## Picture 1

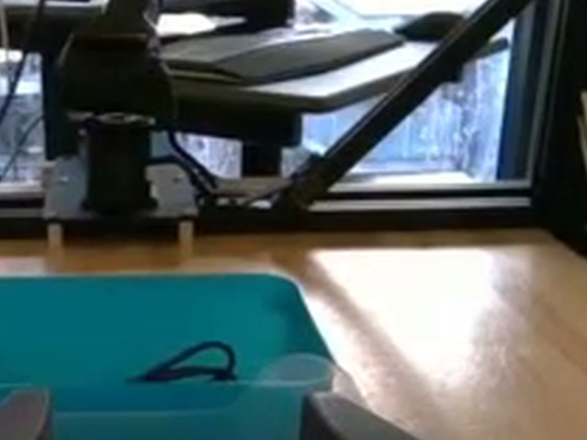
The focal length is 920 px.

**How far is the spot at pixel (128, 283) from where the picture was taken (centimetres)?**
~47.7 cm.

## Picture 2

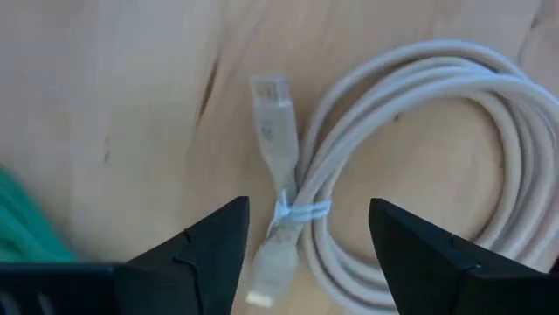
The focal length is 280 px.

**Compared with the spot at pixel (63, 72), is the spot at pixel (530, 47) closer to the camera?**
No.

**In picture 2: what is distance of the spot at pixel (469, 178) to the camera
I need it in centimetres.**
~15.1 cm.

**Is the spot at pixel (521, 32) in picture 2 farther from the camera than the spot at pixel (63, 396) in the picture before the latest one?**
No.

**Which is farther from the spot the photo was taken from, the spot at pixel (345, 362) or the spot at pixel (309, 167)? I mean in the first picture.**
The spot at pixel (309, 167).

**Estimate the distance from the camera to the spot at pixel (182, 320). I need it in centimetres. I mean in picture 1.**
~48.1 cm.

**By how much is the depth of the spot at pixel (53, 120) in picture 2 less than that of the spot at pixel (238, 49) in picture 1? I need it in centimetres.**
103.7 cm.

